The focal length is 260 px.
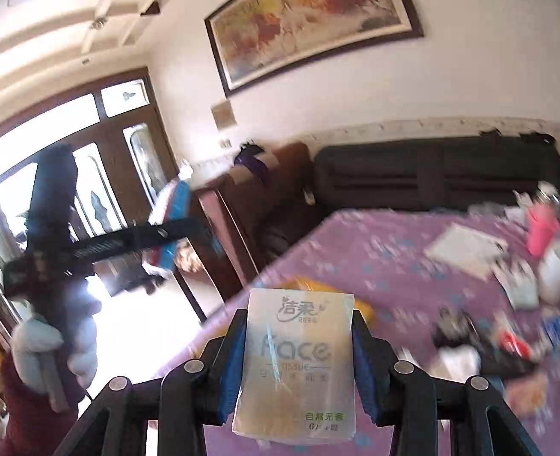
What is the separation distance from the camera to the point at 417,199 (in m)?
1.476

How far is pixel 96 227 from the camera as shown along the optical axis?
2572mm

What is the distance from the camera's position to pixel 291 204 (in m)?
1.925

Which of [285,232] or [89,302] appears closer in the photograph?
[89,302]

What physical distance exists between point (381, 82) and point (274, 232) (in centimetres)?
130.7

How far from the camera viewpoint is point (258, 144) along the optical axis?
2514mm

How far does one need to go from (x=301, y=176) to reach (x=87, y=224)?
2485 mm

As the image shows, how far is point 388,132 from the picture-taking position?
1.707 meters

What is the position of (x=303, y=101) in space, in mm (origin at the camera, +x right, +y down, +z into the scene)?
(185, -1052, 2007)

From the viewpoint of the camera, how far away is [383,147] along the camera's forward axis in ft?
5.398

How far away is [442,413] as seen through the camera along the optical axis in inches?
2.27

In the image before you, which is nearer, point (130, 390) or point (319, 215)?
point (130, 390)

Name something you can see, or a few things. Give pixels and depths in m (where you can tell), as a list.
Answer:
- yellow tray [300, 283]
- white notebook [465, 247]: 0.572 m
- purple flowered tablecloth [386, 251]: 0.689 m

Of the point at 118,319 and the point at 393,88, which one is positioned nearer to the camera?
the point at 393,88

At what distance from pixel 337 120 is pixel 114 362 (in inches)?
104.54

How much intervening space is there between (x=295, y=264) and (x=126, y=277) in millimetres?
2902

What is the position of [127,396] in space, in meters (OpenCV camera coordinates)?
(-0.052, 0.054, 0.063)

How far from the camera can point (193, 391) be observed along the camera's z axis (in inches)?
2.74
